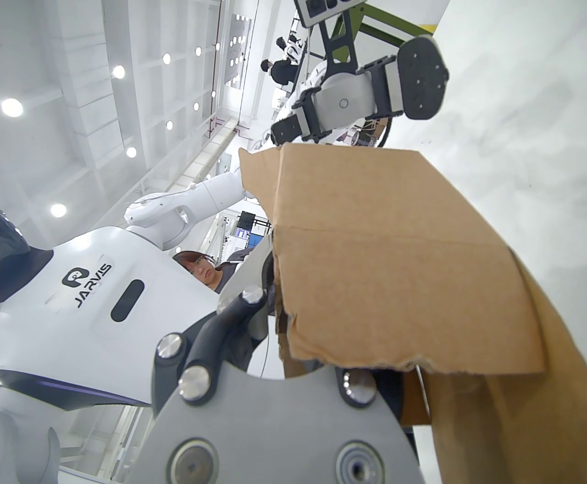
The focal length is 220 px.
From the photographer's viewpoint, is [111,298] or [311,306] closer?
[311,306]

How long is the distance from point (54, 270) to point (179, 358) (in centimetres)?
39.2

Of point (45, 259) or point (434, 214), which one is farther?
point (45, 259)

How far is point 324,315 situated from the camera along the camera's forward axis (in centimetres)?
6.1

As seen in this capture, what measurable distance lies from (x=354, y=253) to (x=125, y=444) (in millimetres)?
6049

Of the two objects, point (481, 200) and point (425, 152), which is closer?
point (481, 200)

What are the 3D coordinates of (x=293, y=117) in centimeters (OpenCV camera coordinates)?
(0.8, -11.1, 20.7)

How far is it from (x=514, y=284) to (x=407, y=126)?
0.51 m

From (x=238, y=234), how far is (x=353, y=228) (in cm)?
594.4

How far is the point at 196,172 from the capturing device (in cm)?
608.9

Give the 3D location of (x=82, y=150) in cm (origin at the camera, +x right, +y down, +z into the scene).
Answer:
(-377.3, -153.1, 383.0)

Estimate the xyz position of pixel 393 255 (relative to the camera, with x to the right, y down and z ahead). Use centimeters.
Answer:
(3.6, 0.8, 7.0)

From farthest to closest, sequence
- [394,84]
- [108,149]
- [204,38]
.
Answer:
[204,38] → [108,149] → [394,84]

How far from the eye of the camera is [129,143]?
460.5 cm

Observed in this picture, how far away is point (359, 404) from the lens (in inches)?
1.96

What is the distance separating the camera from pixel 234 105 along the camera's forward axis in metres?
6.73

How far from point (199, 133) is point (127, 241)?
7178mm

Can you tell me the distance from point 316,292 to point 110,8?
228.23 inches

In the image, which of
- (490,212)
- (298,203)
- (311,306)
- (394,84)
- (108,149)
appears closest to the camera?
(311,306)

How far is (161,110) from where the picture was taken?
16.593 feet

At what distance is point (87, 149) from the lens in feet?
12.55

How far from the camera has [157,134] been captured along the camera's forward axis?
5.21 meters

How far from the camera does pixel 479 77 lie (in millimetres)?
294
